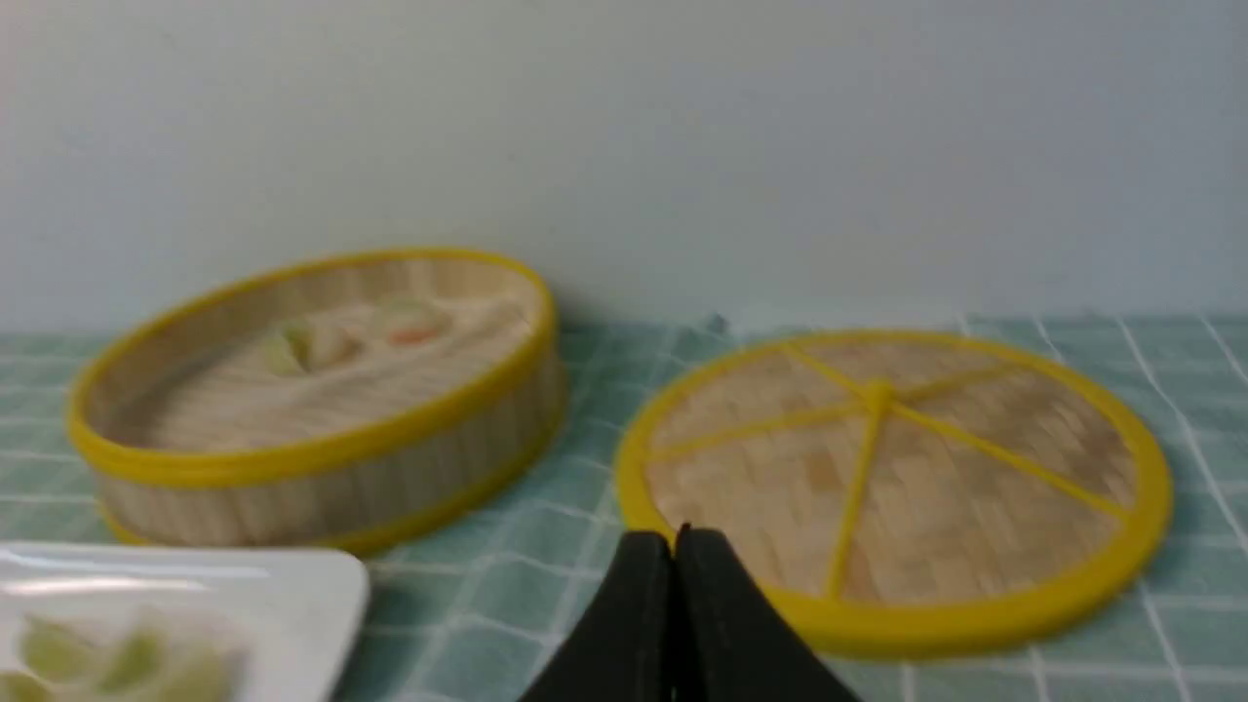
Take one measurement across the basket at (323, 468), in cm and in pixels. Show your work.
Physical size ≈ 23.5 cm
Edge pixels: (87, 461), (561, 361)
Size in the image = √((561 − 87)² + (461 − 361)²) = 484 px
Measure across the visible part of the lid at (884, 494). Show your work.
Physical size ≈ 23.8 cm
Edge pixels: (618, 494), (1173, 494)
Size in the image = 1173 − 618 = 555 px
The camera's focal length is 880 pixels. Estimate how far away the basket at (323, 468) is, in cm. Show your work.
Distance = focal length × physical size ÷ size in the image = 880 × 23.5 ÷ 484 = 42.7 cm
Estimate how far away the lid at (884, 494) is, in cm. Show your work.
Distance = focal length × physical size ÷ size in the image = 880 × 23.8 ÷ 555 = 37.7 cm
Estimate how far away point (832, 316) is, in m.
0.604
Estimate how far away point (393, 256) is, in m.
0.611
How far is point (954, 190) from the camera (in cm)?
54.3
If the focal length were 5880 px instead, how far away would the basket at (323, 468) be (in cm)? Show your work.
Distance = focal length × physical size ÷ size in the image = 5880 × 23.5 ÷ 484 = 285.5 cm
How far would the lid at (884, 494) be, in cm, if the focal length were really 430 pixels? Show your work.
Distance = focal length × physical size ÷ size in the image = 430 × 23.8 ÷ 555 = 18.4 cm
